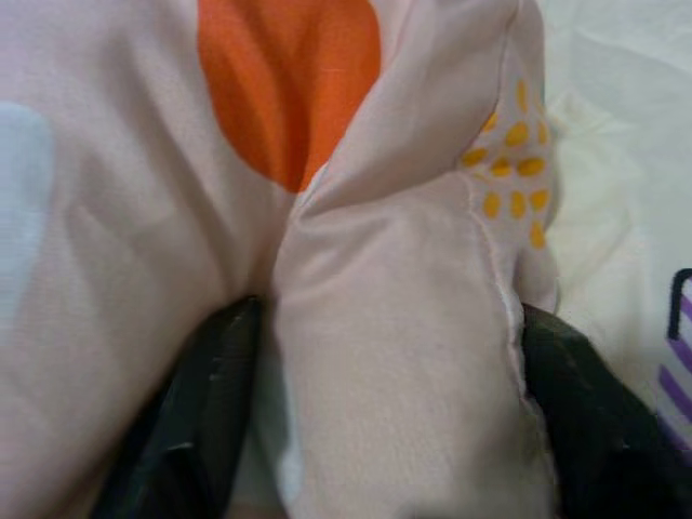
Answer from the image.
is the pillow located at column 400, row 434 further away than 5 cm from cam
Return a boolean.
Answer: True
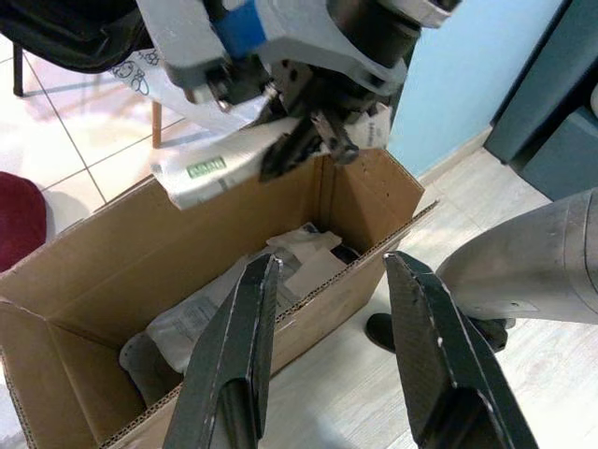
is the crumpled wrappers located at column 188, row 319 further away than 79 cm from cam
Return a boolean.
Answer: False
